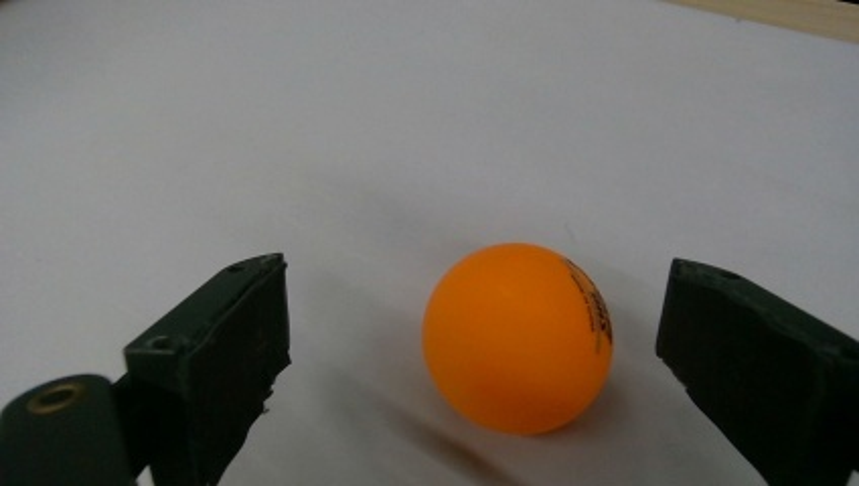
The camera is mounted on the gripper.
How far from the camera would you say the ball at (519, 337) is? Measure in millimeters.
84
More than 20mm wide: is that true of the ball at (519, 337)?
Yes.
